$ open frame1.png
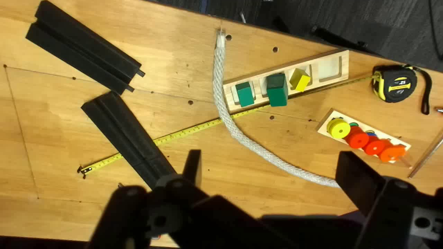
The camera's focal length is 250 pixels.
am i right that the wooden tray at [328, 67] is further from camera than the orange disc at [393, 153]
No
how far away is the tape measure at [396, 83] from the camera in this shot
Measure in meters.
Approximately 0.427 metres
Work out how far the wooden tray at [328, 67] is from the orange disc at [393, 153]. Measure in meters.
Approximately 0.255 metres
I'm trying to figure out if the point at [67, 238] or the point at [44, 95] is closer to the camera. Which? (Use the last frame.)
The point at [44, 95]
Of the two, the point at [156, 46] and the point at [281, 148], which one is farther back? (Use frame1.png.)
The point at [281, 148]
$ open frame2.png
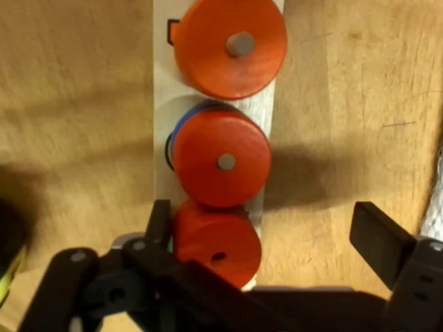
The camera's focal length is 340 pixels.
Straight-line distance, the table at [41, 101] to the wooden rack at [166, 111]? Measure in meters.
Approximately 0.054 metres
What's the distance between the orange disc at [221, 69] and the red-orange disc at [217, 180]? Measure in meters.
Approximately 0.042 metres
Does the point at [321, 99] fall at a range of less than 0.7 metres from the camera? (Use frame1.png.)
Yes
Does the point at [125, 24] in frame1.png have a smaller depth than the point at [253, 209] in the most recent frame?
No
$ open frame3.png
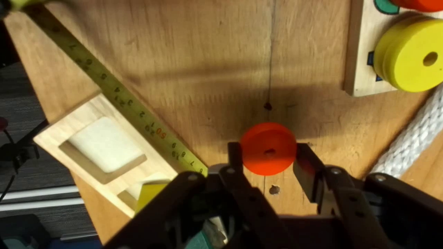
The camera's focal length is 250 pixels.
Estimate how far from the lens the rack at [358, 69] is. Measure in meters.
Approximately 0.150 metres
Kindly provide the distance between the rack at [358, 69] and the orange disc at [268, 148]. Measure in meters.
Approximately 0.071 metres
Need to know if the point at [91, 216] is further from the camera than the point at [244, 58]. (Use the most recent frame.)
Yes
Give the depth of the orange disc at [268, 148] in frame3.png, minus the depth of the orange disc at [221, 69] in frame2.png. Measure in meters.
0.046 metres
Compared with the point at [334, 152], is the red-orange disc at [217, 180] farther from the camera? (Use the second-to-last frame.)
No
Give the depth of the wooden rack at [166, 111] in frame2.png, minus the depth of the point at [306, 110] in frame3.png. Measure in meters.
-0.027 metres
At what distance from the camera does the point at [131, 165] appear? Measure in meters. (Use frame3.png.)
Approximately 0.176 metres
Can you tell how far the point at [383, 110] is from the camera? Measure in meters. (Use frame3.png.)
Approximately 0.179 metres
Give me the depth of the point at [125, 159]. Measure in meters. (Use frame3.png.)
Approximately 0.176 metres
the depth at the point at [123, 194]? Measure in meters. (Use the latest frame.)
Approximately 0.185 metres
